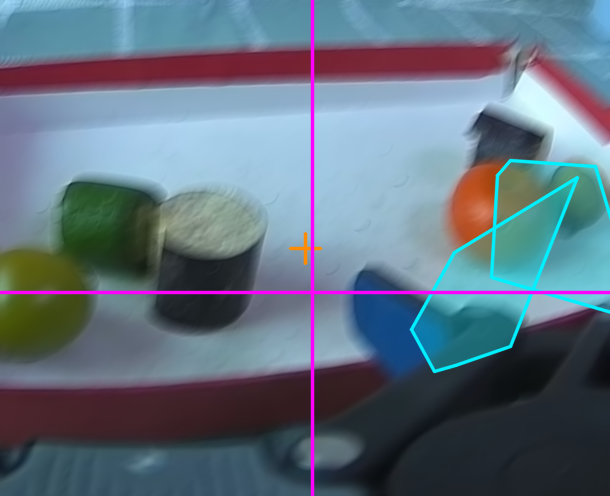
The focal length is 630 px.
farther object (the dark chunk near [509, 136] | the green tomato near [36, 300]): dark chunk
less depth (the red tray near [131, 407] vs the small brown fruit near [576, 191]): red tray
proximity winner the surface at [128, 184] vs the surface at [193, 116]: surface at [128, 184]
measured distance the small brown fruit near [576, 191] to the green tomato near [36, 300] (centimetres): 22
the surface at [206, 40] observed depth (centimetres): 40
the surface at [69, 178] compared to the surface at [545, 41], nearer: surface at [69, 178]
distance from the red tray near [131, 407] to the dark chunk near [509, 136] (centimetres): 20
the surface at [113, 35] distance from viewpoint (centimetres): 39
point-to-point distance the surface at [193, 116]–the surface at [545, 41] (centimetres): 33
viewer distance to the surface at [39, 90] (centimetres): 27
